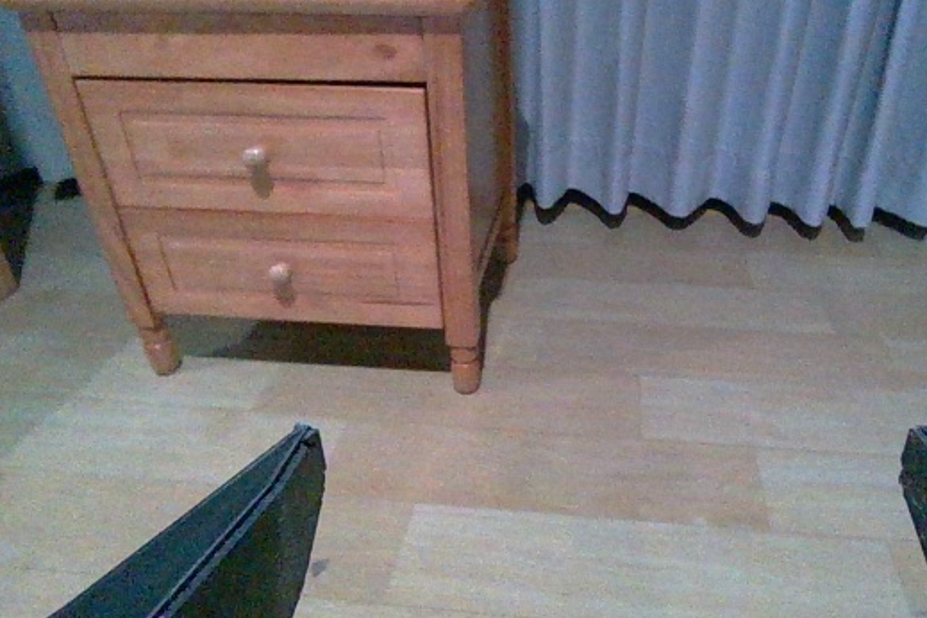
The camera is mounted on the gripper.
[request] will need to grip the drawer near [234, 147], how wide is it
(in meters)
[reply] About 0.135 m, judging by the image.
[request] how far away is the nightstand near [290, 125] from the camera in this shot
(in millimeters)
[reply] About 724 mm from the camera.
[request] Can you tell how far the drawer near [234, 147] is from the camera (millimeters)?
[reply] 739 mm or so.
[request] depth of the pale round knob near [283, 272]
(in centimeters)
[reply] 78.9 cm, roughly.
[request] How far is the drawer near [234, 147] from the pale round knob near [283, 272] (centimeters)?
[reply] Looks like 14.2 cm.
